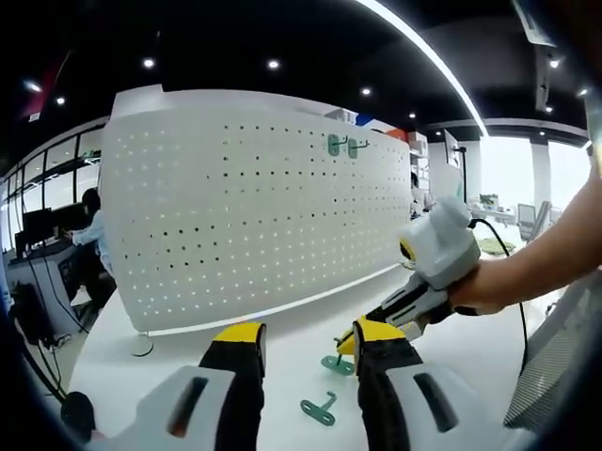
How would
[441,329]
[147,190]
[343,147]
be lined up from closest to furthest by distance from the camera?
1. [147,190]
2. [441,329]
3. [343,147]

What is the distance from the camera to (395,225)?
514 millimetres

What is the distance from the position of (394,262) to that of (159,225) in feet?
1.904

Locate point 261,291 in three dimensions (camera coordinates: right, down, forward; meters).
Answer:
(-0.081, 0.111, 0.341)

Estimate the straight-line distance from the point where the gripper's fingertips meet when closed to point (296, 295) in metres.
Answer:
0.272

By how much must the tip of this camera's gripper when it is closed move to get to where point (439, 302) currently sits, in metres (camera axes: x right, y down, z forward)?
(0.123, 0.014, 0.016)

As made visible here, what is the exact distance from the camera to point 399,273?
0.501 m

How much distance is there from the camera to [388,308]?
0.208 m

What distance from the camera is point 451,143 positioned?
155.8 cm

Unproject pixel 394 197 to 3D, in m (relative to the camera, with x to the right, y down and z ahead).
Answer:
(0.238, -0.087, 0.494)

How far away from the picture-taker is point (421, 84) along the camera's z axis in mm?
2339

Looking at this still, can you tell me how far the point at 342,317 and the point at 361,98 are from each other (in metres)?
3.855

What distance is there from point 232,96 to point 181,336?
3.007m

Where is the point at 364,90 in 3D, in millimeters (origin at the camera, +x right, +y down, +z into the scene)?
(1032, -2465, 2774)

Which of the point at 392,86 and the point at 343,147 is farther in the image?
the point at 392,86

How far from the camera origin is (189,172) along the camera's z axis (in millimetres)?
249

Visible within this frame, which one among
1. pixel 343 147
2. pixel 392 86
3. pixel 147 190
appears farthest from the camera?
pixel 392 86

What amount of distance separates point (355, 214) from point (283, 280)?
20.7cm

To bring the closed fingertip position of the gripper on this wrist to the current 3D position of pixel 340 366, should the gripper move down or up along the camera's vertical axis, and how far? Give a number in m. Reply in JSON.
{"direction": "down", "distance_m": 0.124}

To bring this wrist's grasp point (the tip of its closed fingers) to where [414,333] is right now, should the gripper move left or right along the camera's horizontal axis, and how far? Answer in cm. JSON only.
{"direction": "right", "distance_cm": 10.3}

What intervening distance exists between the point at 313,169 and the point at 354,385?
35.2 cm

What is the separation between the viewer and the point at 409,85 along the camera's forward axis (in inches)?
96.41

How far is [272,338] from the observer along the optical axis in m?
0.286

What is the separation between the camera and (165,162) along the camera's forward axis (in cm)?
22.6

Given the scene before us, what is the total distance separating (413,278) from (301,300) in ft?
0.793

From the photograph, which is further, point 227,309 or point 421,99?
point 421,99

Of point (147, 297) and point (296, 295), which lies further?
point (296, 295)
